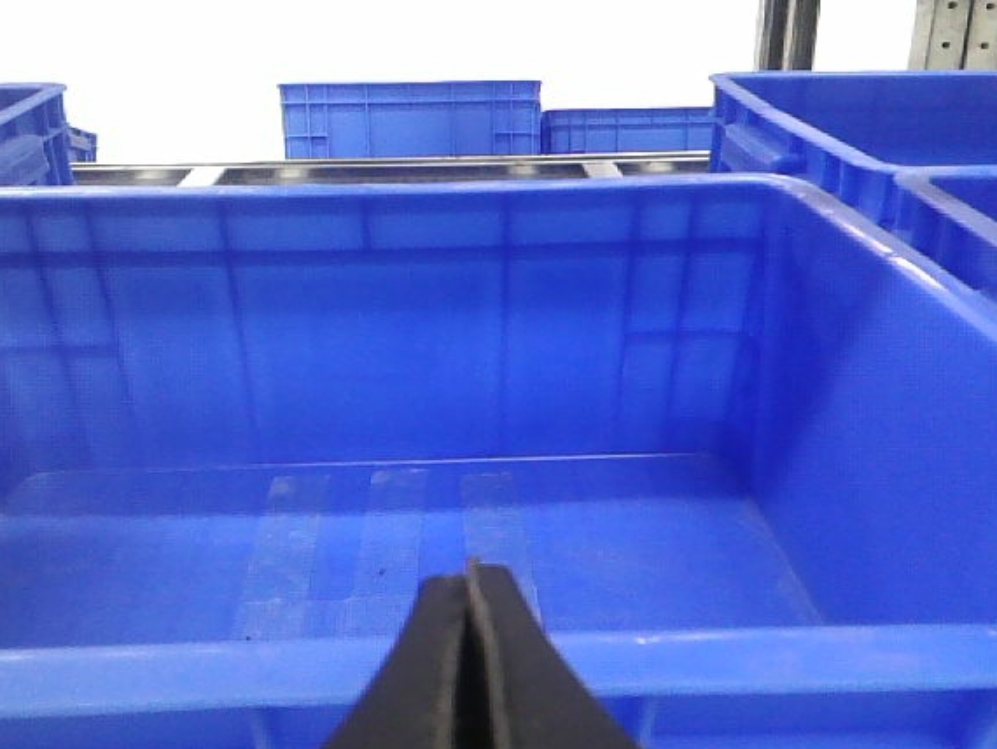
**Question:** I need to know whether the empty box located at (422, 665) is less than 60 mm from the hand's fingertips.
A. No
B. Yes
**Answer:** B. Yes

